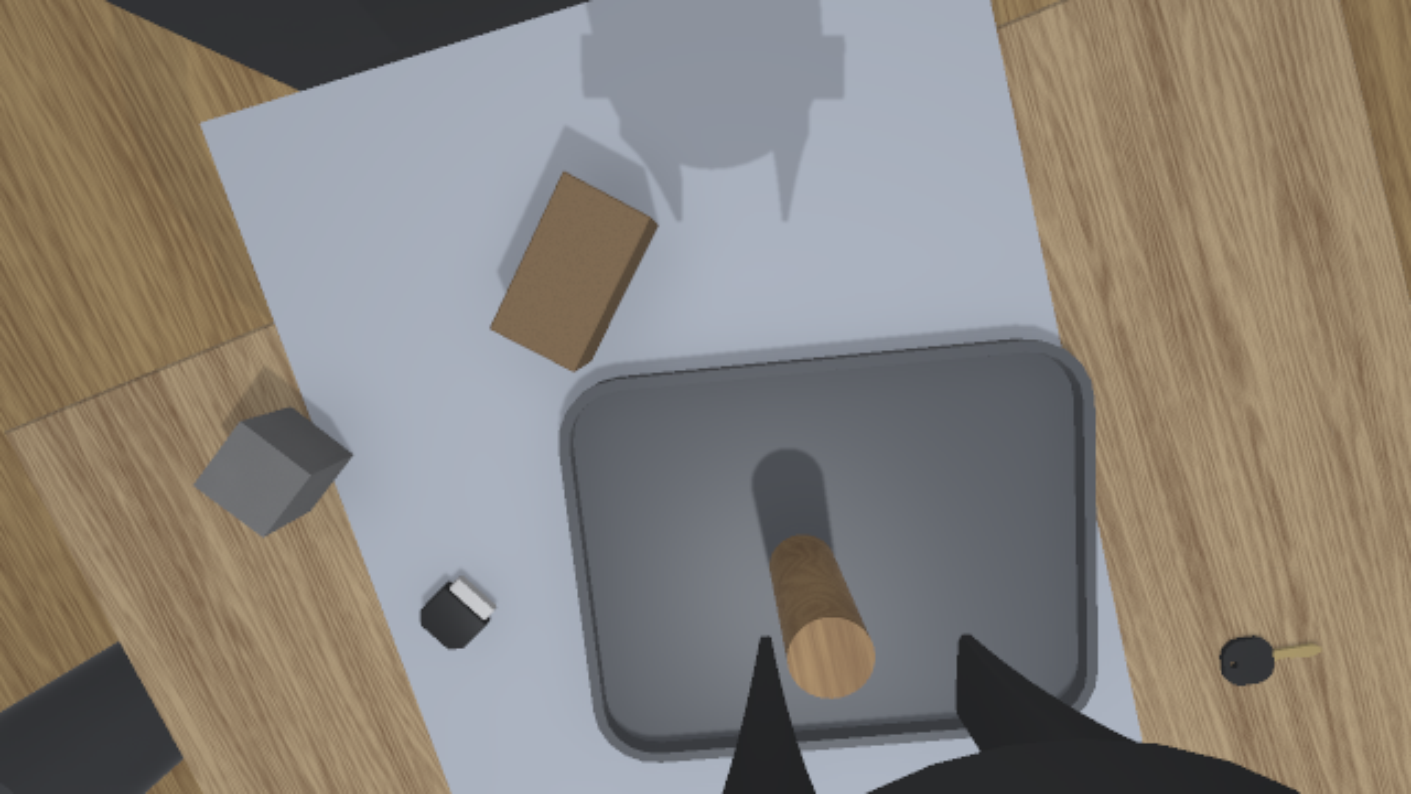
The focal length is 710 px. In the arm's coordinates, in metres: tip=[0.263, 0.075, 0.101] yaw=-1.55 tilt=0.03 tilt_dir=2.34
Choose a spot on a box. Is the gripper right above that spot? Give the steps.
Box: at (574, 274)
Spot straight below the gripper: (778, 451)
Gap right in the picture ≈ -0.086 m
Gap up in the picture ≈ 0.083 m
Picture right, in the arm's axes = (cos(yaw), sin(yaw)) = (cos(-1.55), sin(-1.55)) = (0.021, -1.000)
Picture up, in the arm's axes = (-sin(yaw), cos(yaw)) = (1.000, 0.021)
Move = gap right × picture right + gap up × picture up = -0.086 × (0.021, -1.000) + 0.083 × (1.000, 0.021) = (0.081, 0.088) m
Target = tip + move = (0.263, 0.075) + (0.081, 0.088) = (0.344, 0.163) m
Length of the move = √(0.081² + 0.088²) = 0.120 m
Lined up (within 0.02 m)? 0.120 ≥ 0.02, so no
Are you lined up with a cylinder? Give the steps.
Cylinder: at (819, 620)
Spot straight below the gripper: (778, 451)
Gap right in the picture ≈ 0.008 m
Gap up in the picture ≈ -0.043 m
Picture right, in the arm's axes = (cos(yaw), sin(yaw)) = (cos(-1.55), sin(-1.55)) = (0.021, -1.000)
Picture up, in the arm's axes = (-sin(yaw), cos(yaw)) = (1.000, 0.021)
Move = gap right × picture right + gap up × picture up = 0.008 × (0.021, -1.000) + (-0.043) × (1.000, 0.021) = (-0.043, -0.009) m
Target = tip + move = (0.263, 0.075) + (-0.043, -0.009) = (0.220, 0.066) m
Length of the move = √((-0.043)² + (-0.009)²) = 0.044 m
Lined up (within 0.02 m)? 0.044 ≥ 0.02, so no
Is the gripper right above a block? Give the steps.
Block: at (272, 470)
Spot straight below the gripper: (778, 451)
Gap right in the picture ≈ -0.220 m
Gap up in the picture ≈ 0.000 m
Picture right, in the arm's axes = (cos(yaw), sin(yaw)) = (cos(-1.55), sin(-1.55)) = (0.021, -1.000)
Picture up, in the arm's axes = (-sin(yaw), cos(yaw)) = (1.000, 0.021)
Move = gap right × picture right + gap up × picture up = -0.220 × (0.021, -1.000) + 0.000 × (1.000, 0.021) = (-0.005, 0.220) m
Target = tip + move = (0.263, 0.075) + (-0.005, 0.220) = (0.258, 0.295) m
Length of the move = √((-0.005)² + 0.220²) = 0.220 m
Lined up (within 0.02 m)? 0.220 ≥ 0.02, so no
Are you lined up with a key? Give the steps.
Key: at (1257, 658)
Spot straight below the gripper: (778, 451)
Gap right in the picture ≈ 0.238 m
Gap up in the picture ≈ -0.105 m
Picture right, in the arm's axes = (cos(yaw), sin(yaw)) = (cos(-1.55), sin(-1.55)) = (0.021, -1.000)
Picture up, in the arm's axes = (-sin(yaw), cos(yaw)) = (1.000, 0.021)
Move = gap right × picture right + gap up × picture up = 0.238 × (0.021, -1.000) + (-0.105) × (1.000, 0.021) = (-0.100, -0.240) m
Target = tip + move = (0.263, 0.075) + (-0.100, -0.240) = (0.163, -0.165) m
Length of the move = √((-0.100)² + (-0.240)²) = 0.260 m
Lined up (within 0.02 m)? 0.260 ≥ 0.02, so no
